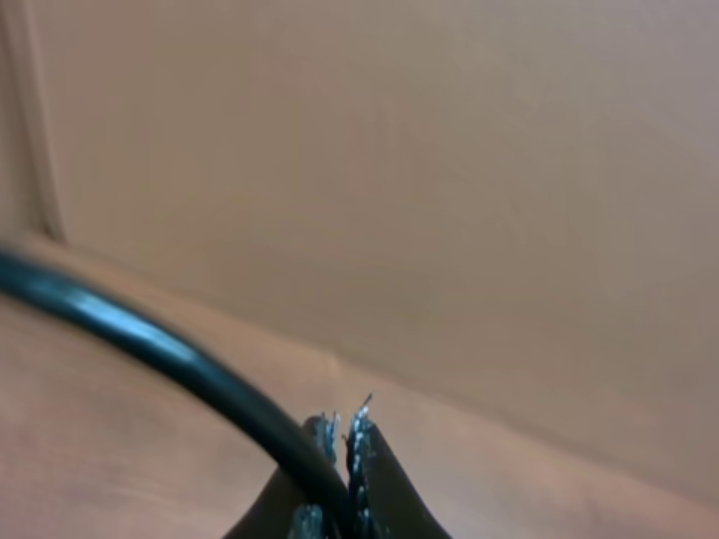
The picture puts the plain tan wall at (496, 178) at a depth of 47.3 cm.
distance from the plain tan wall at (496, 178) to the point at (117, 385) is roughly 49.3 cm
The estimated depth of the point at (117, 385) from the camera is 57.9 cm.
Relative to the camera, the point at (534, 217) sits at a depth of 48.7 cm.
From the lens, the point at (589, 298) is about 52.9 cm away.
